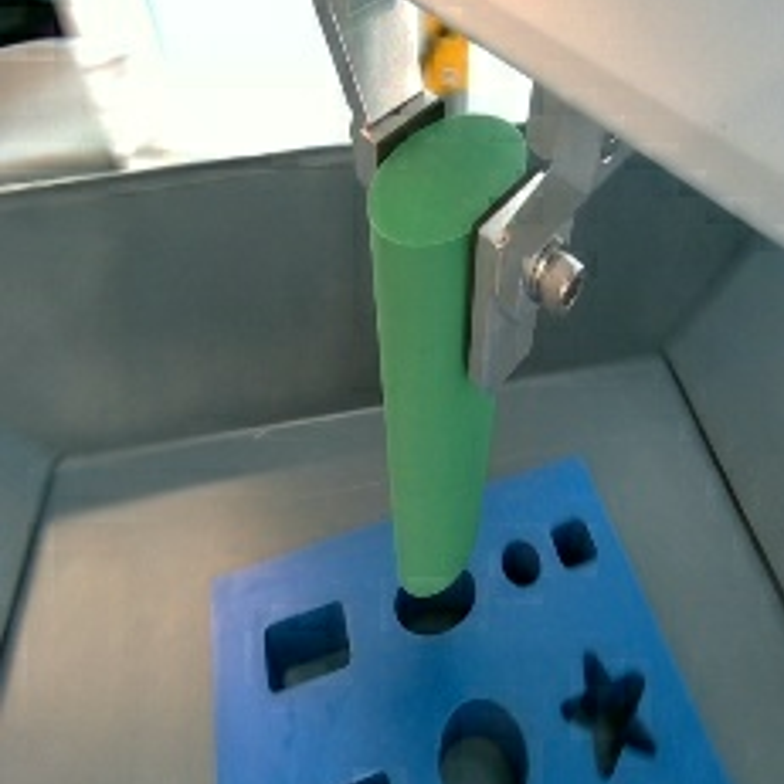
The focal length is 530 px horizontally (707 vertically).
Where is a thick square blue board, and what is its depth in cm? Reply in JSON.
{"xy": [524, 649], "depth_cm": 27.7}
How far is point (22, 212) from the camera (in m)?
0.31
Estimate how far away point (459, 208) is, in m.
0.12
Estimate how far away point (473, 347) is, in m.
0.14
